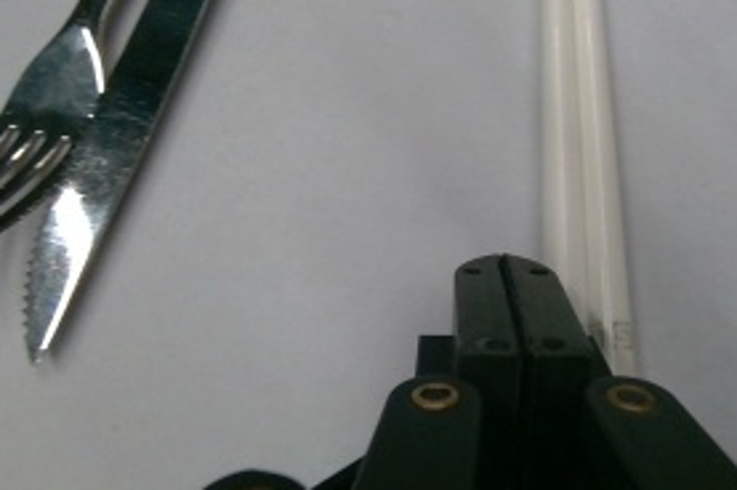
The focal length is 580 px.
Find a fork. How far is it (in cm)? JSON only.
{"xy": [9, 166], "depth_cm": 12.2}
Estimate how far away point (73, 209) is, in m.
0.12
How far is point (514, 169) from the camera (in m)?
0.12
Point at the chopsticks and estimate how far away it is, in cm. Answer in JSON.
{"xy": [584, 139], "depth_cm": 12.2}
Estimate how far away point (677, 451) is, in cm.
5.9
